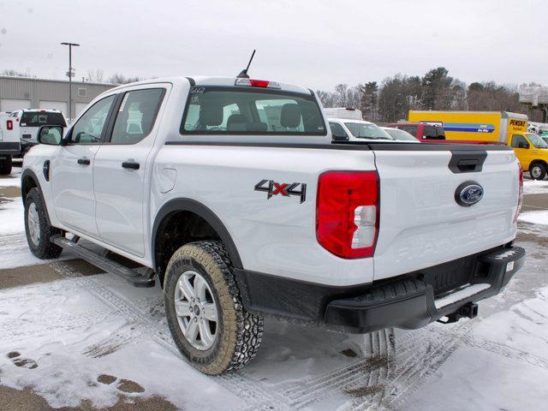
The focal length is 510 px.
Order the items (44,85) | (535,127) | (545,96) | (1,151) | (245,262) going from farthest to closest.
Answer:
(545,96), (44,85), (535,127), (1,151), (245,262)

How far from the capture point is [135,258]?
12.5 ft

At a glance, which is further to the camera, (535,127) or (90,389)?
(535,127)

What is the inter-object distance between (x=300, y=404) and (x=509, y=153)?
6.60ft

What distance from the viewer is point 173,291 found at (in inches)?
128

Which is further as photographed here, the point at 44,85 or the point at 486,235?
the point at 44,85

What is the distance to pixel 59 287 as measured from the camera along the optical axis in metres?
4.64

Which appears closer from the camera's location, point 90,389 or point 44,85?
point 90,389

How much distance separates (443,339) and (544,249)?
156 inches

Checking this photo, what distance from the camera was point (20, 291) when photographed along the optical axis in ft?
14.8

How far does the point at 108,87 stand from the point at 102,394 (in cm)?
5913

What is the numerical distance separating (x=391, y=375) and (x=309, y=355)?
0.55 meters

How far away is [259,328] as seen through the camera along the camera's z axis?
295 cm

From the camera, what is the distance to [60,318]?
3.91 m

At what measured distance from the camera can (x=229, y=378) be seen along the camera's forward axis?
10.1ft

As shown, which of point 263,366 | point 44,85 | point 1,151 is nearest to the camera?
point 263,366

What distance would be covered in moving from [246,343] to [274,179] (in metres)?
0.99

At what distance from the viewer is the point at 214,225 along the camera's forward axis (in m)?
2.89

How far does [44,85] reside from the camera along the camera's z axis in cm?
5581

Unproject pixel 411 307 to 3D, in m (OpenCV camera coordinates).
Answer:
(0.68, 0.50, 2.50)

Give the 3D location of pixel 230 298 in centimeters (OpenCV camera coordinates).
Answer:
(-24, 52, 282)

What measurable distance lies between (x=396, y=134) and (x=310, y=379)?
12.2 metres

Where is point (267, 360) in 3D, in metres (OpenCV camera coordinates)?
(-0.04, 1.01, 3.32)
